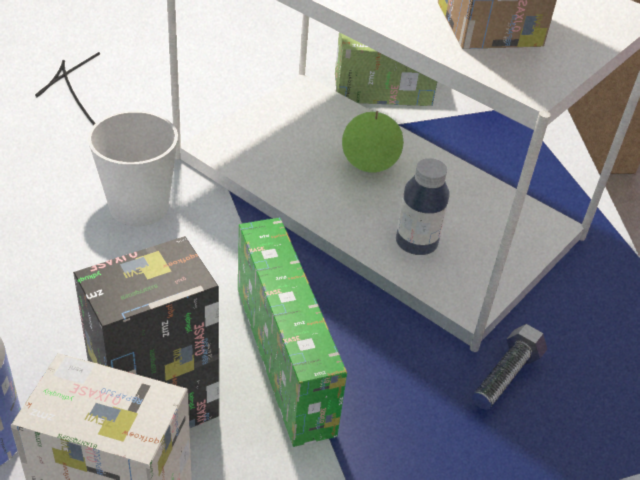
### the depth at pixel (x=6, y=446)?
71.9 centimetres.

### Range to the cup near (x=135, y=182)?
Looks like 89.4 centimetres.

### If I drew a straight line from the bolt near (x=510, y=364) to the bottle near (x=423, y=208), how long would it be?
17.3 centimetres or so.

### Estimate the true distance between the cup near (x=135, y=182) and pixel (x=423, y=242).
It's about 29.6 centimetres.

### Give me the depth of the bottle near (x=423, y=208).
The camera is 87.7 centimetres from the bottle near (x=423, y=208).

